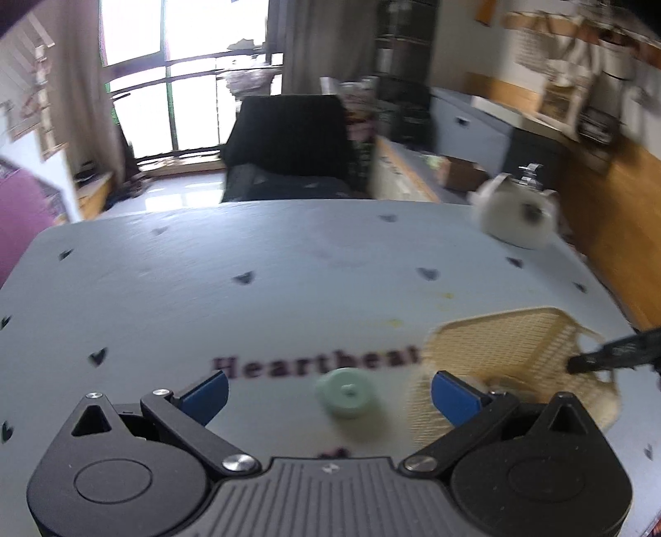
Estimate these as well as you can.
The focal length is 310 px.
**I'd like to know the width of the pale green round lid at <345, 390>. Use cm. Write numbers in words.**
five centimetres

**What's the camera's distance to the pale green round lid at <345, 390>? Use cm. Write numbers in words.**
twenty-seven centimetres

